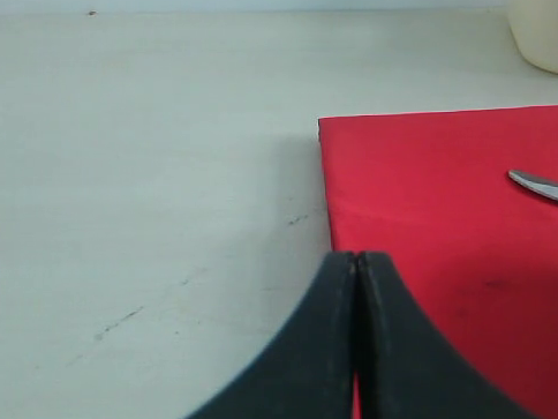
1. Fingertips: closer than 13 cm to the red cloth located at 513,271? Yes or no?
No.
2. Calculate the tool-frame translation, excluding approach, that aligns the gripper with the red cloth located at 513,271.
Right: 8.8 cm / down: 11.0 cm.
